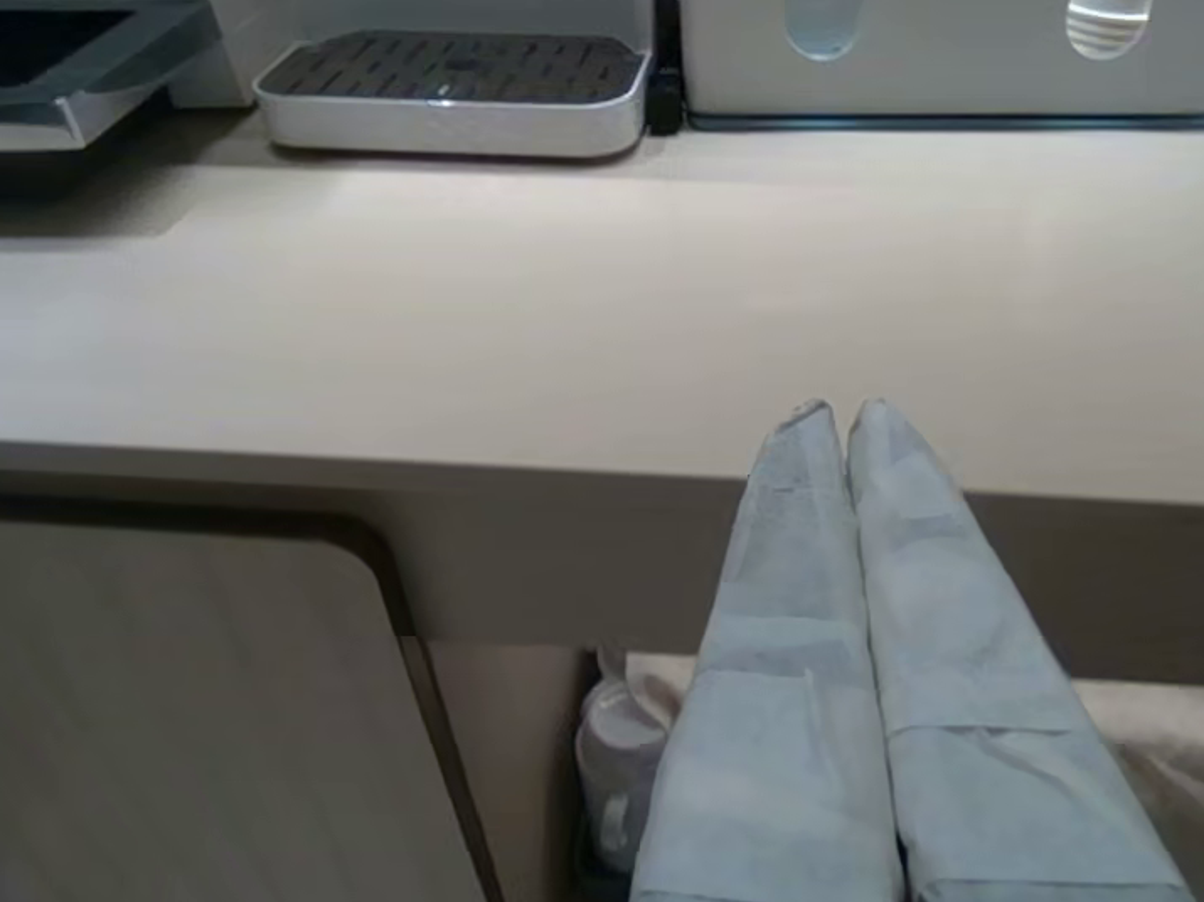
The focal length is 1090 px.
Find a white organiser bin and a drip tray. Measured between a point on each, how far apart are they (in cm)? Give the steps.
White organiser bin: at (965, 41), depth ≈ 54.4 cm
Drip tray: at (455, 95), depth ≈ 52.8 cm
Gap in the image plane ≈ 25.3 cm
Depth gap = 54.4 - 52.8 = 1.6 cm
Distance = √(gap in the image plane² + depth gap²) = √(25.3² + 1.6²) = 25.4 cm
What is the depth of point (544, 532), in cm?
38.8
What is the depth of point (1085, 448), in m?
0.37
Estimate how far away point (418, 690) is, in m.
0.45
